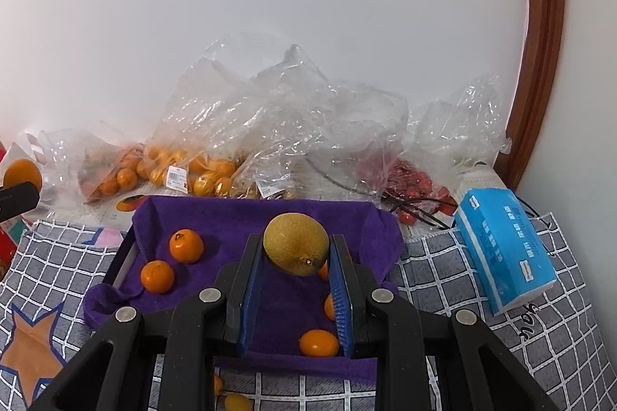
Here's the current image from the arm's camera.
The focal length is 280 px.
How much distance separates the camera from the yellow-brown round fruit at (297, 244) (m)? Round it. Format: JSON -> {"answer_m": 0.11}
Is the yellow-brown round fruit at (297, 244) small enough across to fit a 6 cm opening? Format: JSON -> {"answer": true}
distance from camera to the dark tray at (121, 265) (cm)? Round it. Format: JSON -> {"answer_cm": 30}
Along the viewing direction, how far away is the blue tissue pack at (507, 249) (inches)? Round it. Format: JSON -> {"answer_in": 9}
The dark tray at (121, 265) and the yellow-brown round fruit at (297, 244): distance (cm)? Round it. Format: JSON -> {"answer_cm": 31}
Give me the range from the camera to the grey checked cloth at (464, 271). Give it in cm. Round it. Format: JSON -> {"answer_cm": 28}
